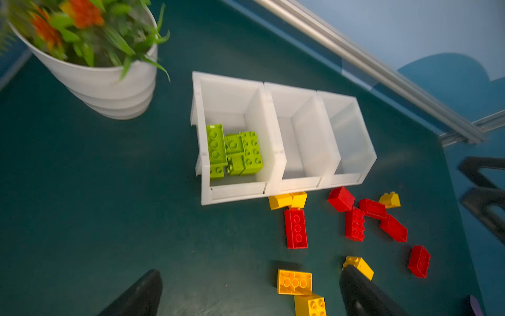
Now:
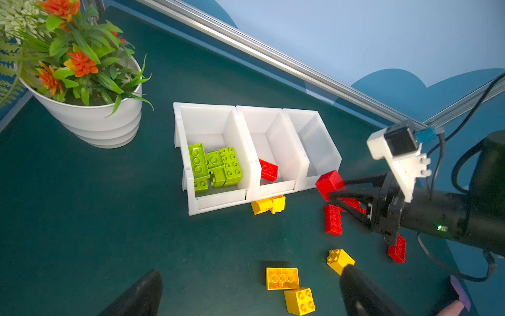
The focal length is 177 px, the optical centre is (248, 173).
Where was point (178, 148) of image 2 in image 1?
[194, 126]
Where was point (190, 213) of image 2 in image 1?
[202, 203]
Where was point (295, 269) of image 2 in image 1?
[309, 274]
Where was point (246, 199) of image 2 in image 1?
[265, 193]
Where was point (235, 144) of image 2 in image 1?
[258, 128]
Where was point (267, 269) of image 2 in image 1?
[280, 271]
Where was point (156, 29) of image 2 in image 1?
out of view
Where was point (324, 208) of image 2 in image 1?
[347, 210]
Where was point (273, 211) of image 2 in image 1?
[291, 208]
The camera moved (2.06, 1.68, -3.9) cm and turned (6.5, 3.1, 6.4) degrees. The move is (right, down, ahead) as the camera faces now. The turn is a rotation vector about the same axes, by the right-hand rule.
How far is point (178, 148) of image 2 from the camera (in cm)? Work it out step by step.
Same point in image 1: (194, 126)
Lens distortion: small
With the camera's turn undone = (194, 126) rotated by (-6.5, -3.1, -6.4) degrees = (181, 153)
Disparity in y = 153 − 148 = 5 px, too small to triangulate
Depth ≈ 35.8 cm
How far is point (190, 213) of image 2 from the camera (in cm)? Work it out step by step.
Same point in image 1: (202, 203)
Lens distortion: small
With the camera's turn undone = (202, 203) rotated by (-6.5, -3.1, -6.4) degrees = (195, 231)
Disparity in y = 231 − 213 = 18 px
Pixels from centre = 231 − 173 = 58 px
Depth = (focal length × move down − pixels from centre × move ahead) ÷ disparity = (177 × 1.68 − 58 × (-3.9)) ÷ 18 = (297.36 − (-226.2)) ÷ 18 = 523.56 ÷ 18 = 29.1 cm
